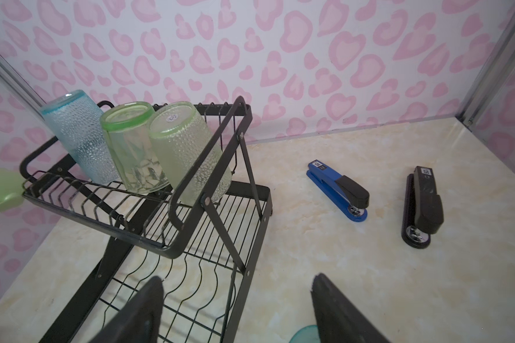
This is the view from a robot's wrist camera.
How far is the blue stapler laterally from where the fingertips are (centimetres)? Right by 20.9 cm.
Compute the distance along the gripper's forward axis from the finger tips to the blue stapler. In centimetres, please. 25.8 cm.
